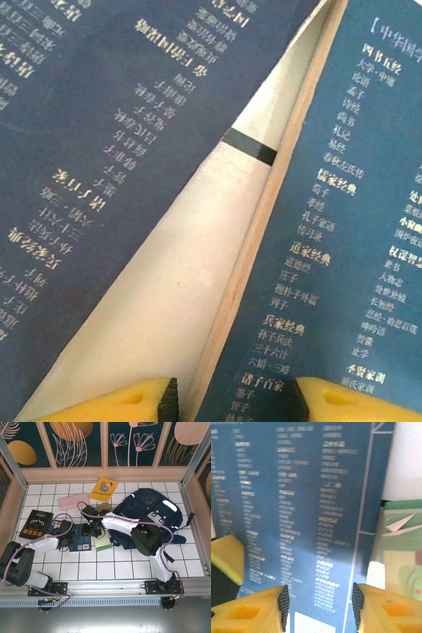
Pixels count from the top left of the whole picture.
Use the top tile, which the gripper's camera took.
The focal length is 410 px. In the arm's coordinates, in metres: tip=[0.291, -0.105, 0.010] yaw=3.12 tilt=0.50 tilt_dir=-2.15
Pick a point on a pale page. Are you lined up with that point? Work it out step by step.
Pale page: at (177, 278)
Going straight down, the gripper lands at: (232, 397)
Error right in the picture ~ -0.013 m
Error up in the picture ~ 0.028 m
Picture right, in the arm's axes = (cos(yaw), sin(yaw)) = (cos(3.12), sin(3.12)) = (-1.000, 0.022)
Picture up, in the arm's axes = (-sin(yaw), cos(yaw)) = (-0.022, -1.000)
Move = error right * picture right + error up * picture up = -0.013 * (-1.000, 0.022) + 0.028 * (-0.022, -1.000) = (0.012, -0.028) m
Goal = tip + move = (0.291, -0.105) + (0.012, -0.028) = (0.303, -0.133) m
Distance to move = sqrt(0.012**2 + (-0.028)**2) = 0.030 m
Lined up (within 0.02 m)? 0.030 >= 0.02, so no
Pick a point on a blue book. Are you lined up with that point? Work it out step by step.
Blue book: at (393, 257)
Going straight down, the gripper lands at: (232, 397)
Error right in the picture ~ 0.039 m
Error up in the picture ~ 0.032 m
Picture right, in the arm's axes = (cos(yaw), sin(yaw)) = (cos(3.12), sin(3.12)) = (-1.000, 0.022)
Picture up, in the arm's axes = (-sin(yaw), cos(yaw)) = (-0.022, -1.000)
Move = error right * picture right + error up * picture up = 0.039 * (-1.000, 0.022) + 0.032 * (-0.022, -1.000) = (-0.040, -0.031) m
Goal = tip + move = (0.291, -0.105) + (-0.040, -0.031) = (0.251, -0.136) m
Distance to move = sqrt((-0.040)**2 + (-0.031)**2) = 0.051 m
Lined up (within 0.02 m)? 0.051 >= 0.02, so no
